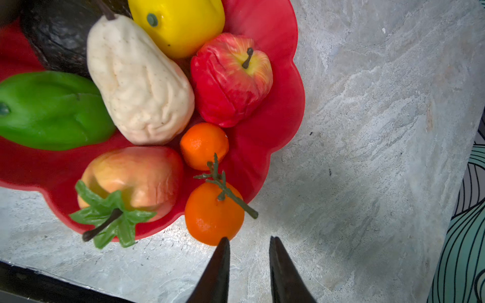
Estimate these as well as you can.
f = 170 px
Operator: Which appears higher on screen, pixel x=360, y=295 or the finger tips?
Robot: The finger tips.
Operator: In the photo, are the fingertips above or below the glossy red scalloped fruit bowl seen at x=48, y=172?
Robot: Below.
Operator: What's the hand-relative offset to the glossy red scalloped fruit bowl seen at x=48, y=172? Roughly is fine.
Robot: Left by 0.14m, up by 0.02m, forward by 0.04m.
